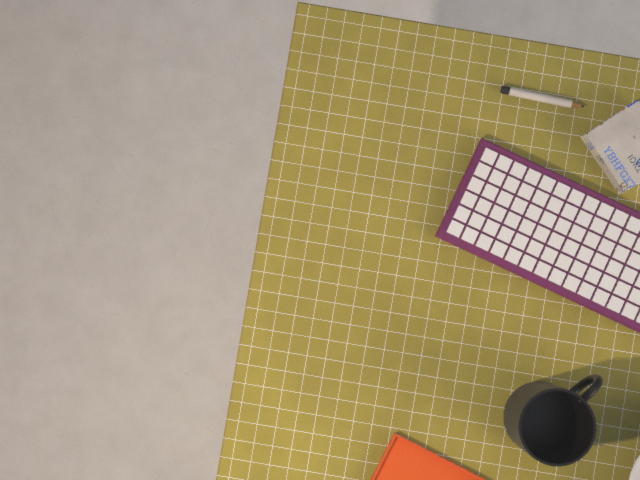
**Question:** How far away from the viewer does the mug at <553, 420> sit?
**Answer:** Somewhere near 1.34 m.

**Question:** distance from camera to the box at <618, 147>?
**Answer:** Around 1.33 m.

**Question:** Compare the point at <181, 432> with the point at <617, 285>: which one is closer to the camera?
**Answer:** The point at <617, 285> sits closer.

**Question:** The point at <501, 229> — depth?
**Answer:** Estimated at 1.34 m.

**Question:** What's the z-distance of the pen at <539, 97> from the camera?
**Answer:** Maybe 1.35 m.

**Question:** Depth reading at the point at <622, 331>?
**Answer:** Roughly 1.35 m from the viewpoint.

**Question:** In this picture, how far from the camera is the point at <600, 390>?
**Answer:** It's about 1.35 m away.

